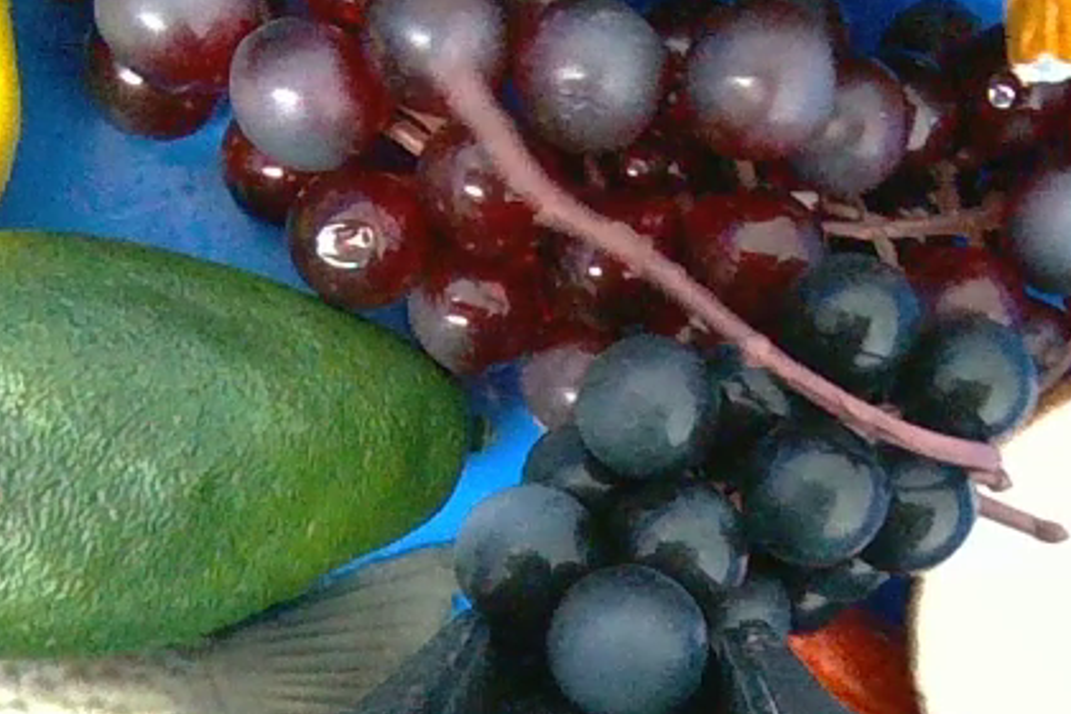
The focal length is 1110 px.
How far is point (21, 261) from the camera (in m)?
0.14
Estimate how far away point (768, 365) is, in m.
0.15
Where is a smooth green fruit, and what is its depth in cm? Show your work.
Position in the image: (52, 442)
Endpoints: (75, 235), (75, 654)
Size in the image = 654 - 235 = 419 px
True size: about 5.4 cm
Distance = focal length * true size / size in the image = 1110 * 5.4 / 419 = 14.3 cm
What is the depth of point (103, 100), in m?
0.17
